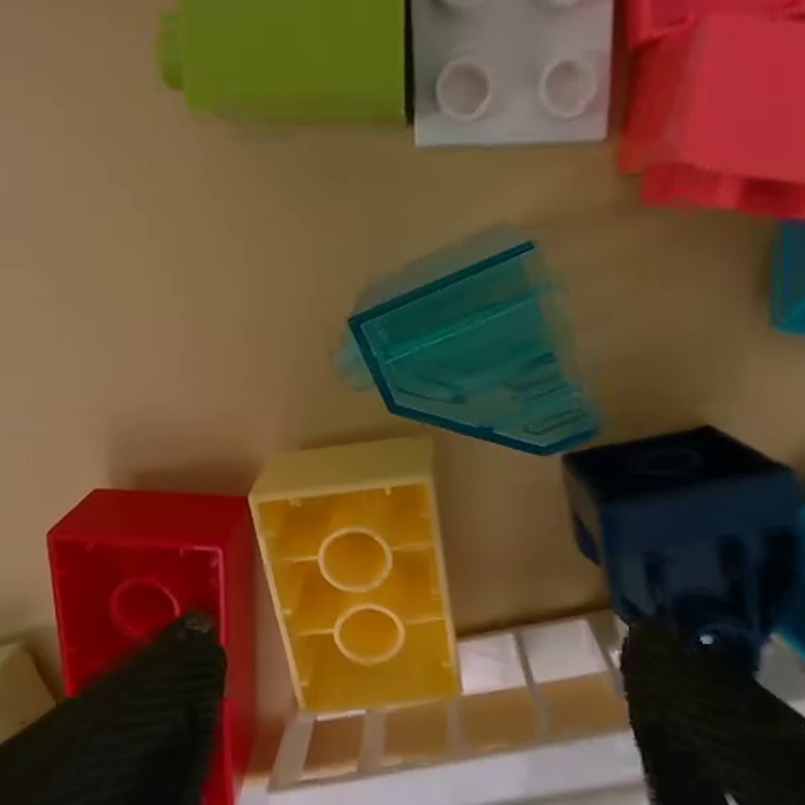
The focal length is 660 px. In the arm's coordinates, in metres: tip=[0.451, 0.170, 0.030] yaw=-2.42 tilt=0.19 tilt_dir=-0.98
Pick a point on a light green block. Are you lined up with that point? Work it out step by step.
Light green block: pixel (257, 59)
Going straight down, the gripper lands at: (414, 557)
Error right in the picture ≈ -0.020 m
Error up in the picture ≈ 0.080 m
Picture right, in the arm's axes = (cos(yaw), sin(yaw)) = (cos(-2.42), sin(-2.42)) = (-0.751, -0.661)
Picture up, in the arm's axes = (-sin(yaw), cos(yaw)) = (0.661, -0.751)
Move = error right * picture right + error up * picture up = -0.020 * (-0.751, -0.661) + 0.080 * (0.661, -0.751) = (0.068, -0.047) m
Goal = tip + move = (0.451, 0.170) + (0.068, -0.047) = (0.519, 0.123) m
Distance to move = sqrt(0.068^2 + (-0.047)^2) = 0.083 m
Lined up (within 0.02 m)? 0.083 >= 0.02, so no
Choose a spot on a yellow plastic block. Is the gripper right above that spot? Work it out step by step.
Yellow plastic block: pixel (346, 515)
Going straight down, the gripper lands at: (414, 557)
Error right in the picture ≈ -0.012 m
Error up in the picture ≈ 0.008 m
Picture right, in the arm's axes = (cos(yaw), sin(yaw)) = (cos(-2.42), sin(-2.42)) = (-0.751, -0.661)
Picture up, in the arm's axes = (-sin(yaw), cos(yaw)) = (0.661, -0.751)
Move = error right * picture right + error up * picture up = -0.012 * (-0.751, -0.661) + 0.008 * (0.661, -0.751) = (0.014, 0.002) m
Goal = tip + move = (0.451, 0.170) + (0.014, 0.002) = (0.465, 0.172) m
Distance to move = sqrt(0.014^2 + 0.002^2) = 0.014 m
Lined up (within 0.02 m)? 0.014 < 0.02, so yes
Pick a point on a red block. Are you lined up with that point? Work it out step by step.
Red block: pixel (138, 557)
Going straight down, the gripper lands at: (414, 557)
Error right in the picture ≈ -0.052 m
Error up in the picture ≈ -0.001 m
Picture right, in the arm's axes = (cos(yaw), sin(yaw)) = (cos(-2.42), sin(-2.42)) = (-0.751, -0.661)
Picture up, in the arm's axes = (-sin(yaw), cos(yaw)) = (0.661, -0.751)
Move = error right * picture right + error up * picture up = -0.052 * (-0.751, -0.661) + (-0.001) * (0.661, -0.751) = (0.038, 0.035) m
Goal = tip + move = (0.451, 0.170) + (0.038, 0.035) = (0.489, 0.205) m
Distance to move = sqrt(0.038^2 + 0.035^2) = 0.052 m
Lined up (within 0.02 m)? 0.052 >= 0.02, so no
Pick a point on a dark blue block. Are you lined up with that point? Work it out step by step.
Dark blue block: pixel (686, 515)
Going straight down, the gripper lands at: (414, 557)
Error right in the picture ≈ 0.046 m
Error up in the picture ≈ 0.011 m
Picture right, in the arm's axes = (cos(yaw), sin(yaw)) = (cos(-2.42), sin(-2.42)) = (-0.751, -0.661)
Picture up, in the arm's axes = (-sin(yaw), cos(yaw)) = (0.661, -0.751)
Move = error right * picture right + error up * picture up = 0.046 * (-0.751, -0.661) + 0.011 * (0.661, -0.751) = (-0.027, -0.039) m
Goal = tip + move = (0.451, 0.170) + (-0.027, -0.039) = (0.424, 0.131) m
Distance to move = sqrt((-0.027)^2 + (-0.039)^2) = 0.047 m
Lined up (within 0.02 m)? 0.047 >= 0.02, so no
